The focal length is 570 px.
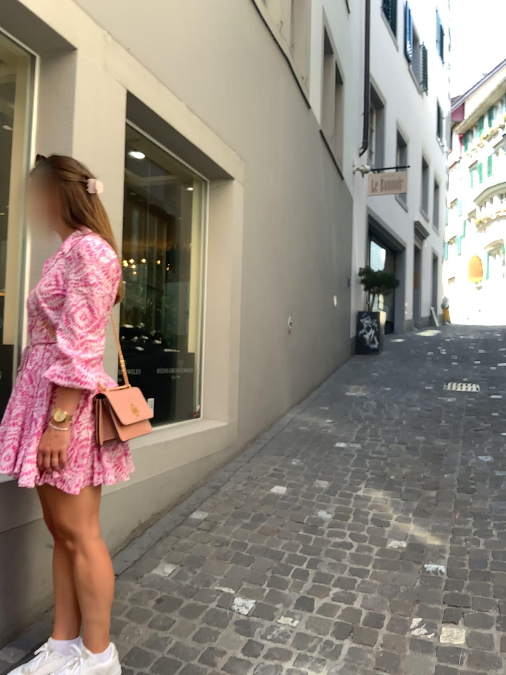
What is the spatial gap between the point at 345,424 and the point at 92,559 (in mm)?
3309

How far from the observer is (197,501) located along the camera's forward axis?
3258mm

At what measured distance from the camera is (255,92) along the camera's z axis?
4410mm

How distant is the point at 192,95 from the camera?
3396 millimetres

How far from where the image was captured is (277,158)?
486 centimetres

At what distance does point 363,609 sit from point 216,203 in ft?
9.19

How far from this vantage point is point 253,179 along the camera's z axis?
4.38 m

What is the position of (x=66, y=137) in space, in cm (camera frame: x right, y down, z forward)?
(-78, -82, 234)

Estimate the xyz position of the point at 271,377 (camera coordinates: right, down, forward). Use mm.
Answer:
(146, 348, 4758)

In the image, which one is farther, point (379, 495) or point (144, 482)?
point (379, 495)

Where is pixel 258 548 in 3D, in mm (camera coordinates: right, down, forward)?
(20, 1024, 2730)

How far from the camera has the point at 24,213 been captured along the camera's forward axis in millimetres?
2512

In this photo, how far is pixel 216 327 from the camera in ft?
13.2

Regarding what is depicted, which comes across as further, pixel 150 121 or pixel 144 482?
pixel 150 121

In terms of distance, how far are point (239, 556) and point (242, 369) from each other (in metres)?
1.82

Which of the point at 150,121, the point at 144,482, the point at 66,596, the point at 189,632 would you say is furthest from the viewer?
the point at 150,121

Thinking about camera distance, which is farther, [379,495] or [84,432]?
[379,495]

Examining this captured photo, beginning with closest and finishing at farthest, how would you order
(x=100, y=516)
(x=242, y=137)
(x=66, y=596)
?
(x=66, y=596) < (x=100, y=516) < (x=242, y=137)

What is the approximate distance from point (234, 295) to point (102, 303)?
2.39 metres

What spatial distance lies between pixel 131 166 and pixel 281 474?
8.39ft

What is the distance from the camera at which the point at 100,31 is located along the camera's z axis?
253 centimetres

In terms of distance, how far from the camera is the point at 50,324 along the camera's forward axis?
69.0 inches

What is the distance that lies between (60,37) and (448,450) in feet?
11.7
